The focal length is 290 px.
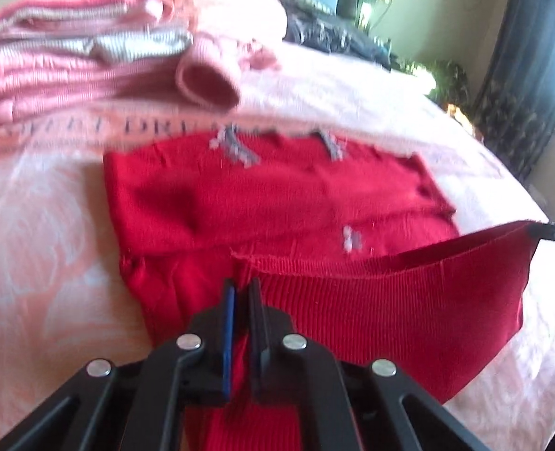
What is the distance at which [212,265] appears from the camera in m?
0.238

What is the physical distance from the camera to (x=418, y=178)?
44.6 centimetres

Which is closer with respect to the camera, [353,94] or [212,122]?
[212,122]

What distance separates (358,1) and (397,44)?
560 mm

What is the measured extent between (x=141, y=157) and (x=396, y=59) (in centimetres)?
209.3

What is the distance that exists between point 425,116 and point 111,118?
0.928 m

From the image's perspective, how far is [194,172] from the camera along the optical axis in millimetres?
313

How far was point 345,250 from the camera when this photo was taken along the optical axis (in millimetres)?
293

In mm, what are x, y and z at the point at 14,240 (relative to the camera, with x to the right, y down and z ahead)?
(-239, 16, 183)

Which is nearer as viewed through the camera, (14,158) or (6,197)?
(6,197)

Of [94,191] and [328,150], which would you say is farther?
[328,150]

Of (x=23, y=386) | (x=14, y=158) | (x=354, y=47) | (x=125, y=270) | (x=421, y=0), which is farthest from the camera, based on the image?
(x=421, y=0)

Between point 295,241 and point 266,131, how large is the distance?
0.206 metres

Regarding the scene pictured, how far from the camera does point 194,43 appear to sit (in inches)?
16.52

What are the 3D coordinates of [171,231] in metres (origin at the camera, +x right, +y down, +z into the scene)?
(-0.094, 0.006, 0.247)

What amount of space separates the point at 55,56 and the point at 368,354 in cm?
52.9

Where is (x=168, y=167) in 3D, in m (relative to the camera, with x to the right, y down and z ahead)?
(-0.124, -0.067, 0.310)

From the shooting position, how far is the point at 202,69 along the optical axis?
0.387m

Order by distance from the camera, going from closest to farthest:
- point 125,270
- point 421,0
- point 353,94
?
point 125,270 → point 353,94 → point 421,0

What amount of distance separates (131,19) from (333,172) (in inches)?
15.74

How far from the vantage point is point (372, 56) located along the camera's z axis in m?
1.351

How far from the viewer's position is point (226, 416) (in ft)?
0.378

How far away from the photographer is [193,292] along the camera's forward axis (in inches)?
8.44
